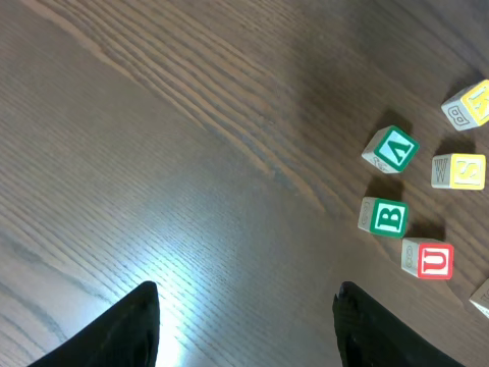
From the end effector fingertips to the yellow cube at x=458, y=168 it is 26.6 cm.
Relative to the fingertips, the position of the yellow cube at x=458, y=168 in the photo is higher.
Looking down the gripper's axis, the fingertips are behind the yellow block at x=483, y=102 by 21.3 cm.
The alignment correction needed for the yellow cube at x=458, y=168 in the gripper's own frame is 18.4 cm to the right and 4.0 cm down.
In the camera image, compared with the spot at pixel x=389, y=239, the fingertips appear lower.
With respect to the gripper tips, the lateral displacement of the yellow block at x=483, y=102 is 20.5 cm to the right.
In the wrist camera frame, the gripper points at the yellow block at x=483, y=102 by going up.
